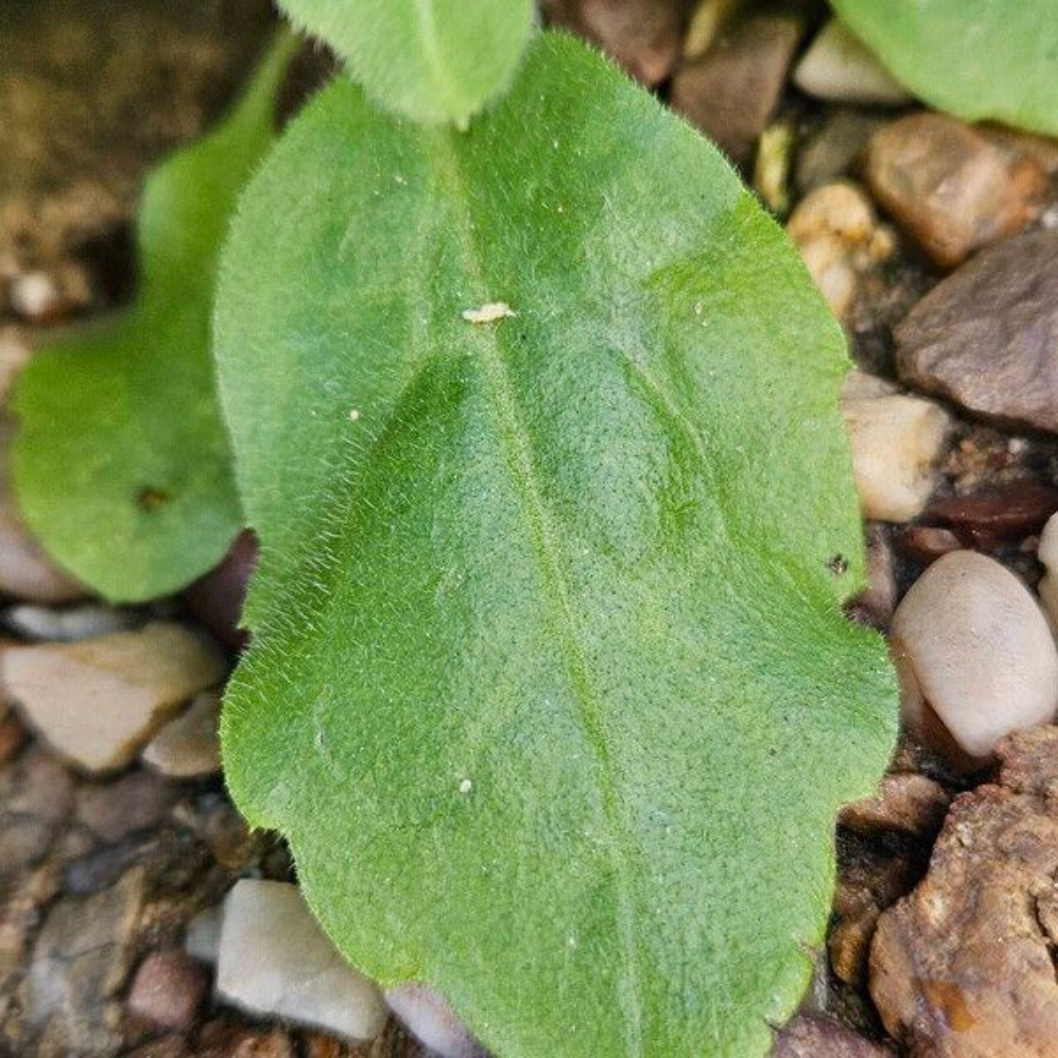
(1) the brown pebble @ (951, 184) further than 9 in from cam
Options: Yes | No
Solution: No
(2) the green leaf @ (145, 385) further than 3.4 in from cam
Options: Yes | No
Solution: Yes
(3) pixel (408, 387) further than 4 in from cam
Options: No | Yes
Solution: Yes
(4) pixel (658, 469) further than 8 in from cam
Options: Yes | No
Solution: No
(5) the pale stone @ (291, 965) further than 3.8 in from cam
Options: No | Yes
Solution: Yes
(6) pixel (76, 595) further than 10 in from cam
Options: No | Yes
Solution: No
